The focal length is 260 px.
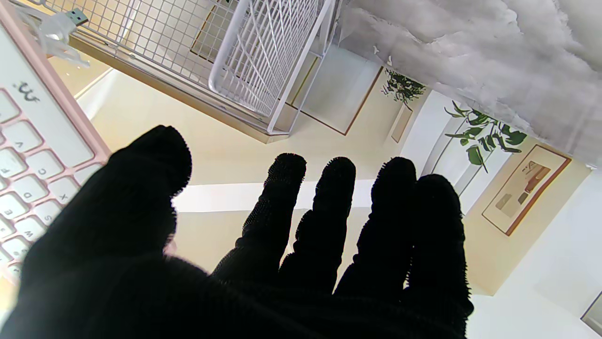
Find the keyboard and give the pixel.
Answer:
(33, 155)

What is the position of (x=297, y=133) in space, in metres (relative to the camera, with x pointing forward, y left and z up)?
(0.477, -0.008, 0.078)

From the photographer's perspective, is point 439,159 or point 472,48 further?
point 439,159

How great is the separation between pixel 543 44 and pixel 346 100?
274 mm

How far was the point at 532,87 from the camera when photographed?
284mm

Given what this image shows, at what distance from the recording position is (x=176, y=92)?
0.771 feet

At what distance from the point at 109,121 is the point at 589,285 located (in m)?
0.924

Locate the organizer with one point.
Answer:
(263,56)

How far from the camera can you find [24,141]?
5.80 inches

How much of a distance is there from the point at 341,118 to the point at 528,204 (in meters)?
0.378

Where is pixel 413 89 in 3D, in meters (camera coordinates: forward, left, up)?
(0.480, -0.225, 0.159)

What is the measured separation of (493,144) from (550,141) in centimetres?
8.5

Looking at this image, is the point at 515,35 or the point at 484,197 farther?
the point at 484,197

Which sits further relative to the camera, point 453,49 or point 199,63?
point 199,63

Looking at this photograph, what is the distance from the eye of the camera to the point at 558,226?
0.450 m

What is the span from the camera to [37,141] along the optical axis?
0.149m

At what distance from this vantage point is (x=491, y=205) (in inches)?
18.88

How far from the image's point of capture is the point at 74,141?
0.507 ft

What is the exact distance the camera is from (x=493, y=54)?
0.866 feet
